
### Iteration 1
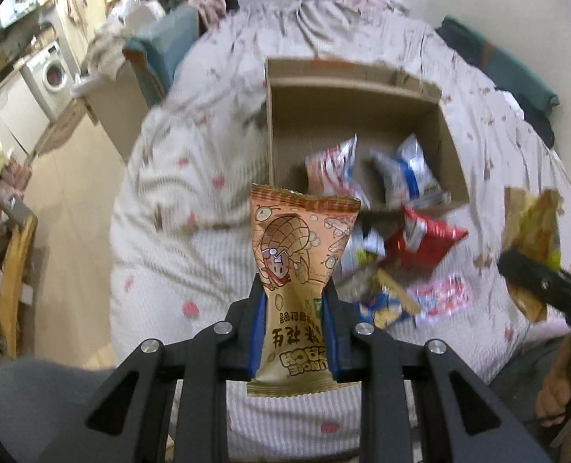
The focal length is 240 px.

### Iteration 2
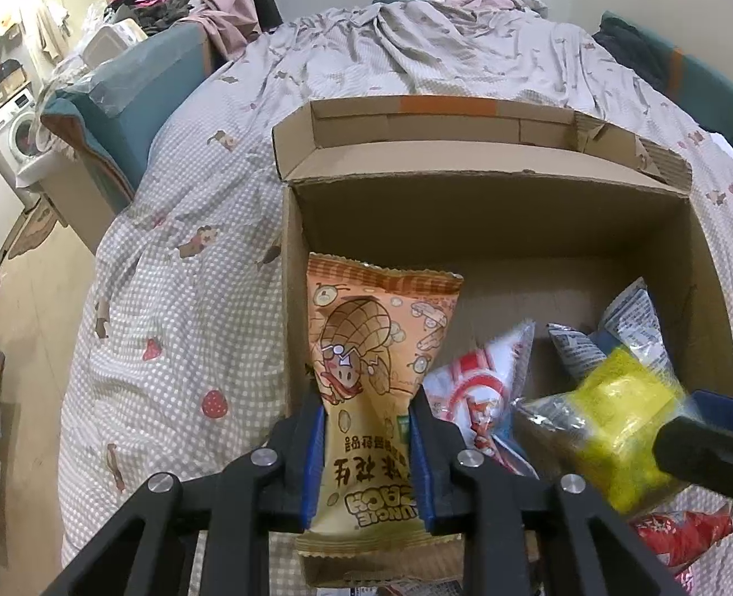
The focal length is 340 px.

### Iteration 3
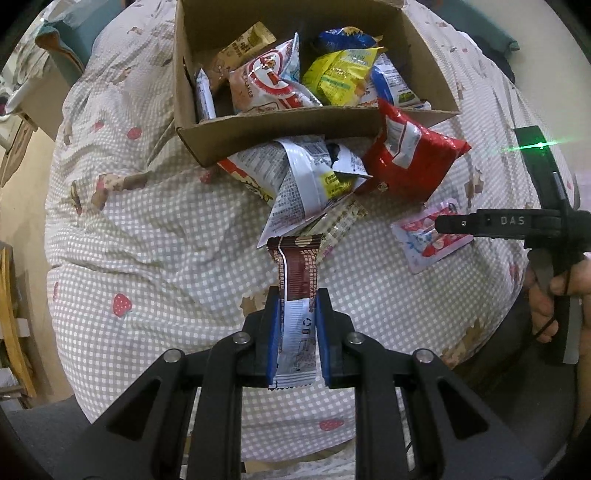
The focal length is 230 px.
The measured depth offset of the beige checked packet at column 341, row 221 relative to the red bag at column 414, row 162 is 45 millimetres.
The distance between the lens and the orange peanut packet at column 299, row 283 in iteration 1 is 107 millimetres.
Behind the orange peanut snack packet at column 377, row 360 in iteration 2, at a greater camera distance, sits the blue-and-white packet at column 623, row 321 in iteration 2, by 89 millimetres.
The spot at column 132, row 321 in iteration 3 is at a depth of 163 millimetres.
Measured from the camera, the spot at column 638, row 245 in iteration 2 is 229 millimetres away.
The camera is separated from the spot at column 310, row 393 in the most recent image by 161 millimetres.
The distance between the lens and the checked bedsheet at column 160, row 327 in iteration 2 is 270 millimetres.
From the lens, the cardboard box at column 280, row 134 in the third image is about 171 millimetres away.
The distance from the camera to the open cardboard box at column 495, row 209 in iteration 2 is 186 millimetres.
